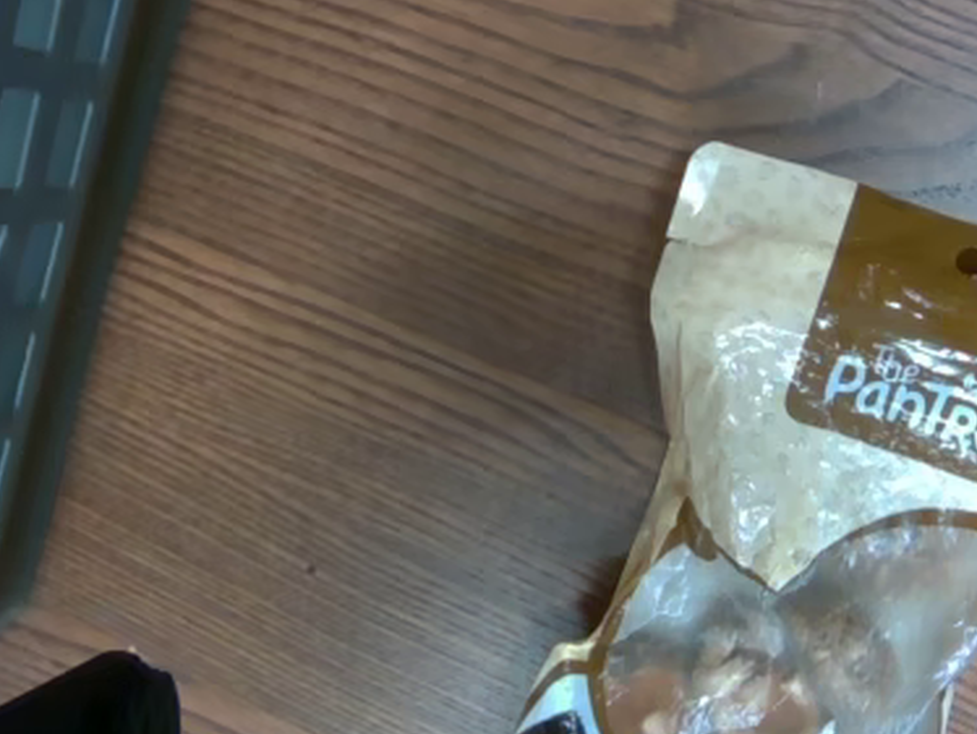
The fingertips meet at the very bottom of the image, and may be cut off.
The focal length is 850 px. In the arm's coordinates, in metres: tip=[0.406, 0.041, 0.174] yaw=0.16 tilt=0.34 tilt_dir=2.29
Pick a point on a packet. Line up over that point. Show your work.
Packet: at (946, 390)
Where the gripper would land: (667, 425)
Gap right in the image ~ 0.072 m
Gap up in the image ~ 0.017 m
Image right, in the arm's axes = (cos(yaw), sin(yaw)) = (cos(0.16), sin(0.16)) = (0.987, 0.159)
Image up, in the arm's axes = (-sin(yaw), cos(yaw)) = (-0.159, 0.987)
Move = gap right * image right + gap up * image up = 0.072 * (0.987, 0.159) + 0.017 * (-0.159, 0.987) = (0.068, 0.028) m
New position = tip + move = (0.406, 0.041) + (0.068, 0.028) = (0.474, 0.069) m
Length of the move = sqrt(0.068**2 + 0.028**2) = 0.074 m
Lined up before moving (within 0.02 m)? 0.074 >= 0.02, so no
